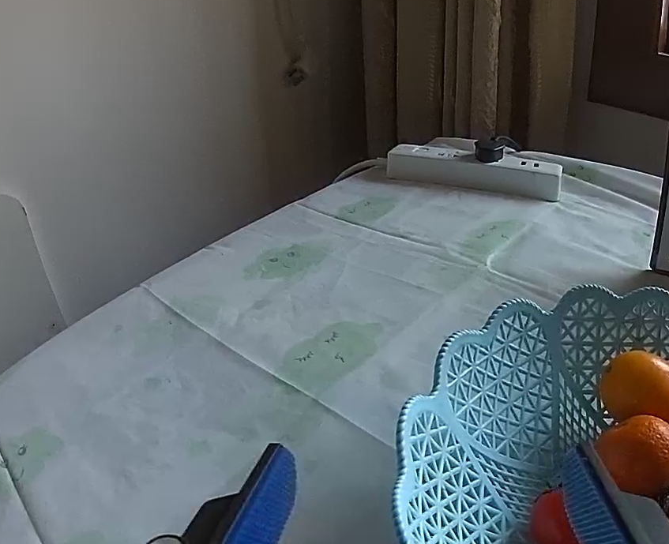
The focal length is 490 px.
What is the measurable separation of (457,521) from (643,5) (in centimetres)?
84.2

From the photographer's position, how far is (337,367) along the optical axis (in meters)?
0.264

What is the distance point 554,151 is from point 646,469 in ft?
2.378

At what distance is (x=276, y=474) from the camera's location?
10.3cm

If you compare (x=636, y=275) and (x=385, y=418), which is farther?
(x=636, y=275)

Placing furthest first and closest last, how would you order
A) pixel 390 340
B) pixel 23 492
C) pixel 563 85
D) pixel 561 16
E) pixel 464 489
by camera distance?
pixel 563 85 → pixel 561 16 → pixel 390 340 → pixel 23 492 → pixel 464 489

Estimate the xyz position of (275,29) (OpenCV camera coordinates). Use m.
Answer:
(-0.109, -0.389, 0.711)

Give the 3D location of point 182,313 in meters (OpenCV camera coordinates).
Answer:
(-0.106, 0.026, 0.325)

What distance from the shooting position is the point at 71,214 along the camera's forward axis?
57.3 centimetres

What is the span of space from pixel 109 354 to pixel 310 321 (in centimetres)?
13.7

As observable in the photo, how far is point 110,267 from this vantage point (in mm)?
639

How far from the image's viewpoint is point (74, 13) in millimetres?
482

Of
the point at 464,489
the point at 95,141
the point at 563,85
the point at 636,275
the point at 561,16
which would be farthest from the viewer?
the point at 563,85

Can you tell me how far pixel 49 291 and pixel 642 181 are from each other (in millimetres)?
746

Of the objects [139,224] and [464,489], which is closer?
[464,489]

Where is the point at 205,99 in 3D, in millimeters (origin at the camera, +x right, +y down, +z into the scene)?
(-197, -255, 673)

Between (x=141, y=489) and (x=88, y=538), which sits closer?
(x=88, y=538)

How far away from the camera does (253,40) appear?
0.693 metres

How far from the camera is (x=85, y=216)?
59.1cm

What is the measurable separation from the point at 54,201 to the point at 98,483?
46.6 cm

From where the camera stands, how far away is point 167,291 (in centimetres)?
35.3

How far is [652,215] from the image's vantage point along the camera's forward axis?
41.7cm

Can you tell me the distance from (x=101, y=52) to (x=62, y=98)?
76 millimetres
